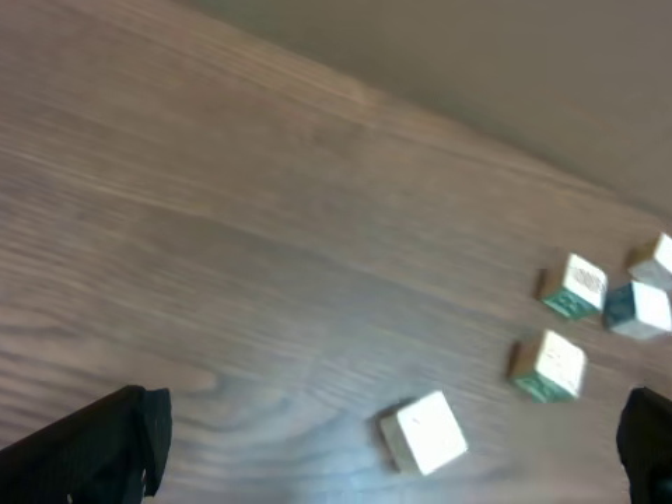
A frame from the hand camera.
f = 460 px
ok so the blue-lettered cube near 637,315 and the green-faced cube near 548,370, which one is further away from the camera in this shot the blue-lettered cube
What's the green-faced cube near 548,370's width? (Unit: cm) 4.1 cm
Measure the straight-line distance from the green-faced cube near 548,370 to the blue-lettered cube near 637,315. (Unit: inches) 3.7 in
